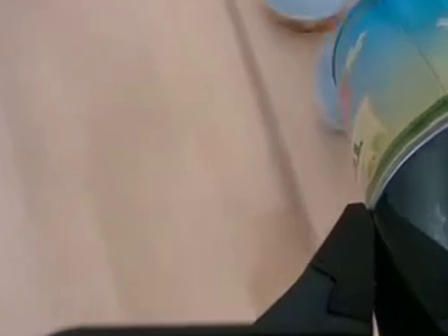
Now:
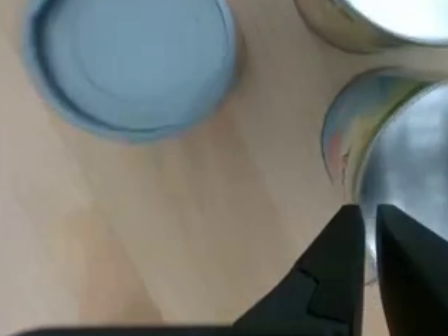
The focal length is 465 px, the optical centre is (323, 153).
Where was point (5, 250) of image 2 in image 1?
[210, 241]
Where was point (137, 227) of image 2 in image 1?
[326, 216]
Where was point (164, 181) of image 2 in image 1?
[347, 187]
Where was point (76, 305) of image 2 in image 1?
[252, 288]
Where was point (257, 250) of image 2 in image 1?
hidden
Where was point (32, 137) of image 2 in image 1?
[244, 163]
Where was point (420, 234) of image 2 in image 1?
on the gripper
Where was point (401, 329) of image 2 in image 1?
on the gripper
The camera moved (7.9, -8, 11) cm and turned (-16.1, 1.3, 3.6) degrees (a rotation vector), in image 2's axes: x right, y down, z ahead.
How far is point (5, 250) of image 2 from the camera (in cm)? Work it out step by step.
Same point in image 1: (210, 241)
Lens distortion: too large to triangulate
Depth by eye ≈ 24.9 cm
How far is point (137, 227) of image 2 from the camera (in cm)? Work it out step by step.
Same point in image 1: (326, 216)
Lens distortion: small
Without the rotation = (326, 216) rotated by (16.1, -1.3, -3.6) degrees = (315, 85)
Parallax in x = 315 − 137 = 178 px
Pixels from centre = 315 − 323 = -8 px
Depth = (focal length × move right − pixels from centre × move ahead) ÷ parallax = (465 × 7.9 − (-8) × 11) ÷ 178 = (3673.5 − (-88)) ÷ 178 = 3761.5 ÷ 178 = 21.1 cm
